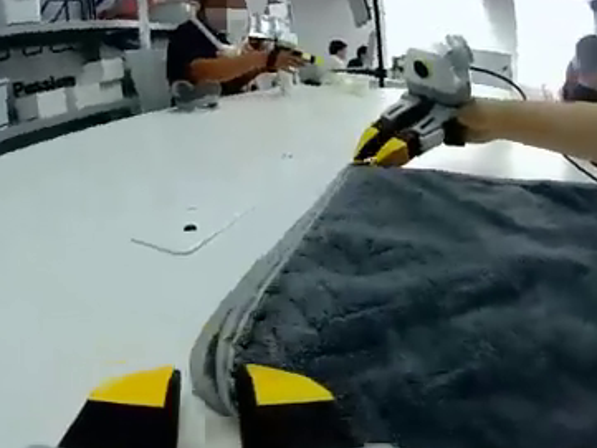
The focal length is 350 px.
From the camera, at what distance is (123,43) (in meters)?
2.675

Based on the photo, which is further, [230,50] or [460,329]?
[230,50]

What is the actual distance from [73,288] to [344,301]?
0.533ft

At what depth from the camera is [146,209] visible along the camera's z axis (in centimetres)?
29.7

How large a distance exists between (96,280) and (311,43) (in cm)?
686.3

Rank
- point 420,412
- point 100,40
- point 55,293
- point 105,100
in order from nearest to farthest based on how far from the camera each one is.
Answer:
point 420,412 → point 55,293 → point 105,100 → point 100,40

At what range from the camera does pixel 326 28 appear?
19.349 ft

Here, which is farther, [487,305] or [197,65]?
[197,65]

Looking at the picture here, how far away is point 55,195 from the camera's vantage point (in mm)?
326

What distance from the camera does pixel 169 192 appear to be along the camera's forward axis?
0.335 m

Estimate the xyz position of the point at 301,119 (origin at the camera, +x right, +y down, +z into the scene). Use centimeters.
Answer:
(1.2, -22.6, 74.4)

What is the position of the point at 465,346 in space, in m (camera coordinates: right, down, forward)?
(0.074, 0.051, 0.131)

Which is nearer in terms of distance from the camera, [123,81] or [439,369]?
[439,369]

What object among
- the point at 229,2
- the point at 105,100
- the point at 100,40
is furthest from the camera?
the point at 100,40

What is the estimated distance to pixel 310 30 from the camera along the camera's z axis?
19.681 ft

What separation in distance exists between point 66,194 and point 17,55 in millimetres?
2578

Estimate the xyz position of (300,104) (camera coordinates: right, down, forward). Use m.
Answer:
(0.013, -0.351, 0.998)

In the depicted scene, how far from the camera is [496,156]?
53.1cm

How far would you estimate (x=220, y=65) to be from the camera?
4.142ft

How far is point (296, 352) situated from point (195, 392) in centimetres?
4.4

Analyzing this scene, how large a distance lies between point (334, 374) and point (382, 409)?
0.080ft

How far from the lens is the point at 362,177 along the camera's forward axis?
1.051 feet
